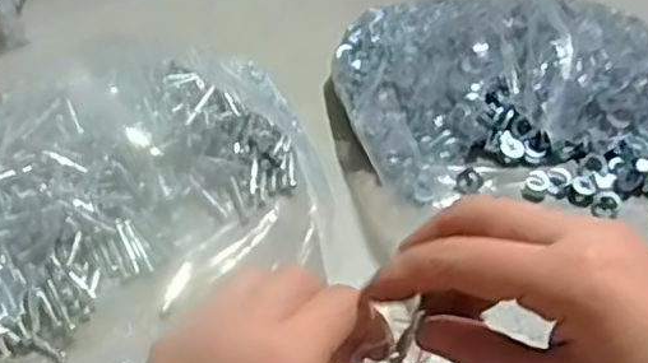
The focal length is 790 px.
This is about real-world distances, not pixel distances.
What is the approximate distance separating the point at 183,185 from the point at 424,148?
14.6 cm

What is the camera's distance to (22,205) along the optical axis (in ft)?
1.316

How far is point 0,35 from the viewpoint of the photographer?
0.533m

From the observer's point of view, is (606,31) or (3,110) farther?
(606,31)

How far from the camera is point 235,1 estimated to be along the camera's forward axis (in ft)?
1.970

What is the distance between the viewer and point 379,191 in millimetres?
467

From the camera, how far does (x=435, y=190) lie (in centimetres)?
47.5

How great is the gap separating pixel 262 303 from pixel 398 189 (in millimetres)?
175

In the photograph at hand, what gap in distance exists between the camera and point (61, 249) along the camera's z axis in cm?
40.4

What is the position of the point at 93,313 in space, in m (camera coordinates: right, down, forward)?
(-0.117, 0.068, 0.401)

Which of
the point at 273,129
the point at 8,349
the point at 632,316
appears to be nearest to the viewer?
the point at 632,316

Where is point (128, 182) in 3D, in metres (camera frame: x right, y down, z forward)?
(-0.111, 0.001, 0.444)

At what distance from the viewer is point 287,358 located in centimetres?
29.6

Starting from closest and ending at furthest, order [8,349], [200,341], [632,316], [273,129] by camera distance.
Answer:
[632,316]
[200,341]
[8,349]
[273,129]

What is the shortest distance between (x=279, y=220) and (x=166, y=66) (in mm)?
117

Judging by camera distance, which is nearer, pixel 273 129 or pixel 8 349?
pixel 8 349

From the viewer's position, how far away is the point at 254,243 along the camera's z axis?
0.439 metres

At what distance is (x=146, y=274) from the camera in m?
0.419

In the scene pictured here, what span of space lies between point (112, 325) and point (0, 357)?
54 millimetres

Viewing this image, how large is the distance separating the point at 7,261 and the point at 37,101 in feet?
0.327

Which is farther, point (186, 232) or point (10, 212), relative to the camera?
point (186, 232)

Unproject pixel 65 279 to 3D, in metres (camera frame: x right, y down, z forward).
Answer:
(-0.132, 0.050, 0.400)

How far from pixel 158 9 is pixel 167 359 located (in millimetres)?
340
